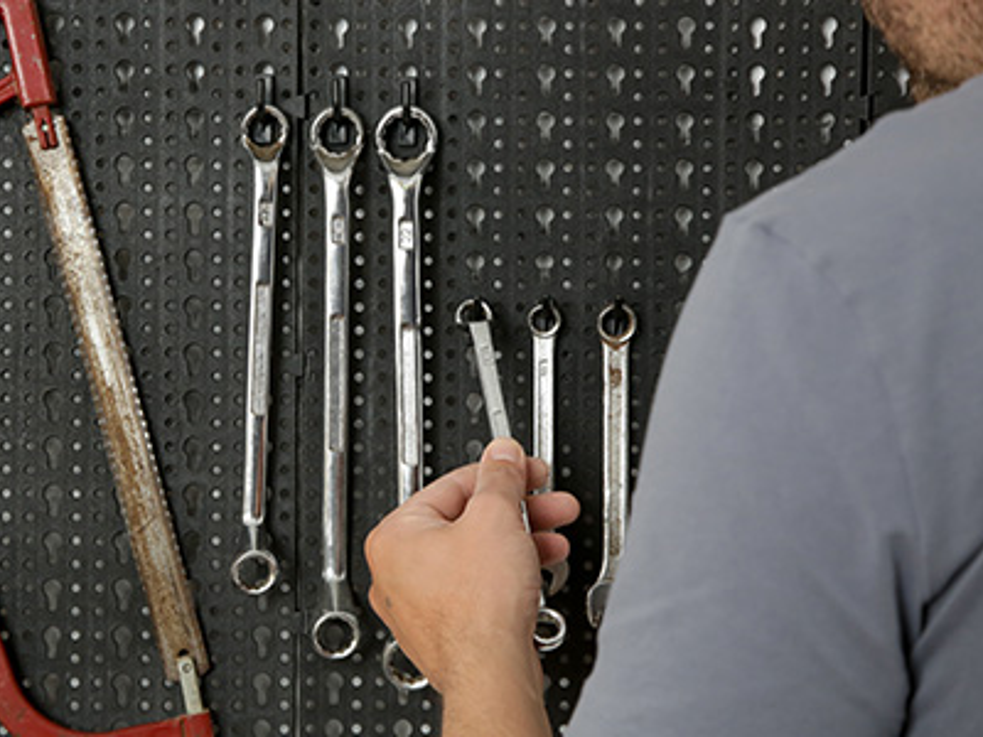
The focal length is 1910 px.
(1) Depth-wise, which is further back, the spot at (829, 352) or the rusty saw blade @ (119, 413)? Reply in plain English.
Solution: Checking the spot at (829, 352) against the rusty saw blade @ (119, 413), the farther from the camera turns out to be the rusty saw blade @ (119, 413).
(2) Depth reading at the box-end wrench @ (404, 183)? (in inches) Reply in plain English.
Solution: In this image, the depth of the box-end wrench @ (404, 183) is roughly 39.3 in.
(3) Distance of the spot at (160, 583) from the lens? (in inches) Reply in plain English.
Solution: The camera sees the spot at (160, 583) at a depth of 39.5 in.
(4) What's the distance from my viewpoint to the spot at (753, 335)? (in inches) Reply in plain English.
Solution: From the viewpoint of this photo, the spot at (753, 335) is 22.9 in away.
